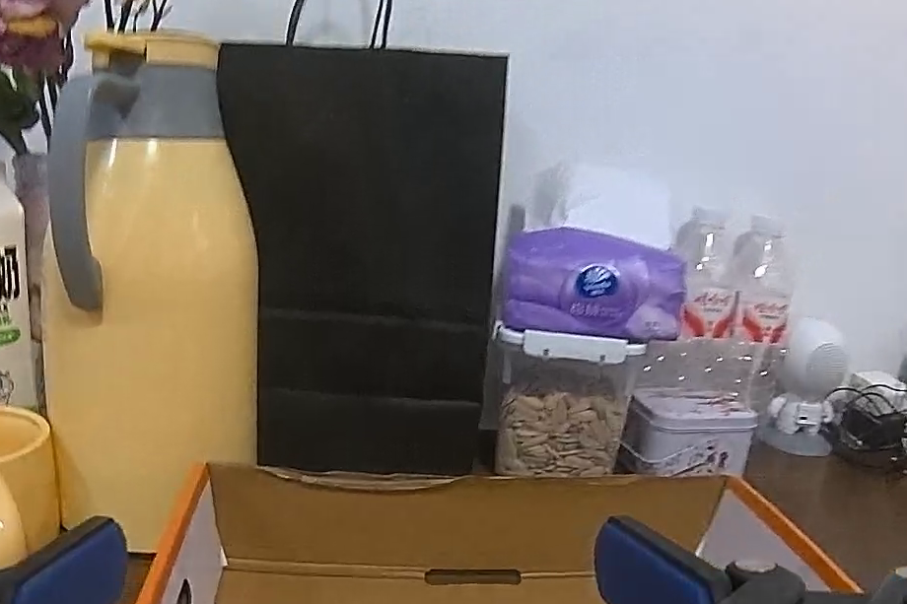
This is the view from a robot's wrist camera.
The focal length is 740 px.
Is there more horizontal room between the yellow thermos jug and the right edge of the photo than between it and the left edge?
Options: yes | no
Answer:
yes
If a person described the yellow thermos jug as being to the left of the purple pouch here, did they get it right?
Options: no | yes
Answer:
yes
